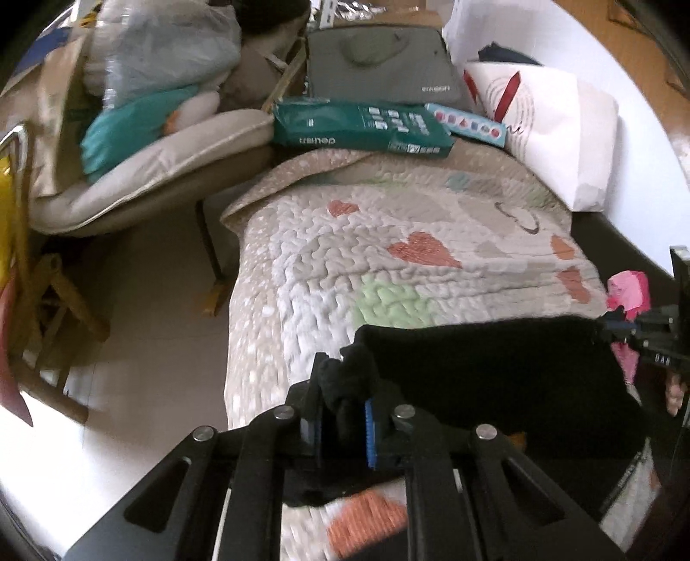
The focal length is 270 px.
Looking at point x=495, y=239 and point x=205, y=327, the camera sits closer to point x=495, y=239.
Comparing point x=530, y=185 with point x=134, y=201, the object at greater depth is point x=530, y=185.
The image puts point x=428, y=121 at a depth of 44cm.
